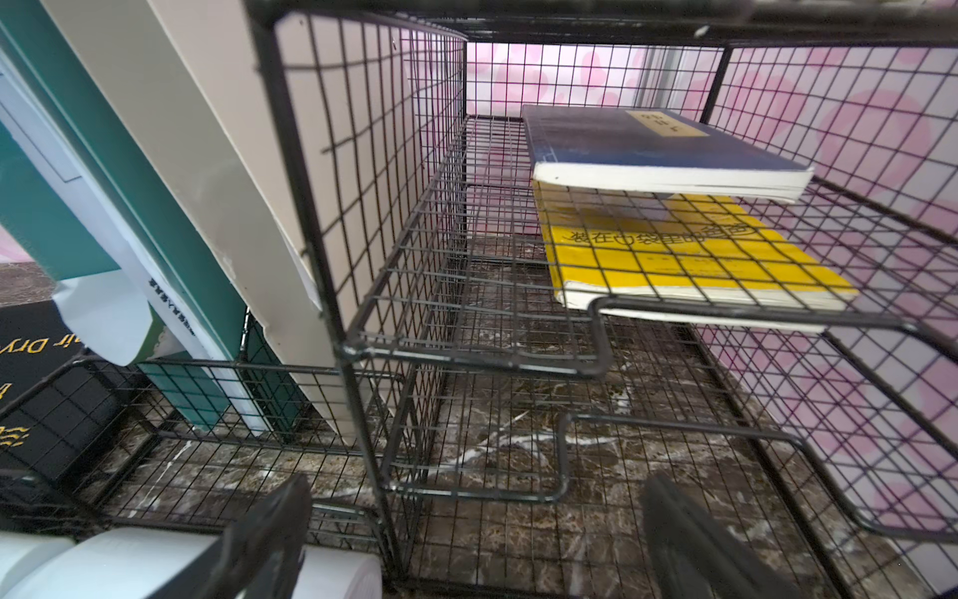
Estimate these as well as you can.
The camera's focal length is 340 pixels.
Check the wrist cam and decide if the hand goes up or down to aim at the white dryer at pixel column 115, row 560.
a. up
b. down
b. down

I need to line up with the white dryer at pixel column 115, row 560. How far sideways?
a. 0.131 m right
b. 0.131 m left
b. 0.131 m left

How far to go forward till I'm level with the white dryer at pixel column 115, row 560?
0.005 m

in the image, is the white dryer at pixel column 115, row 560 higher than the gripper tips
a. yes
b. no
b. no

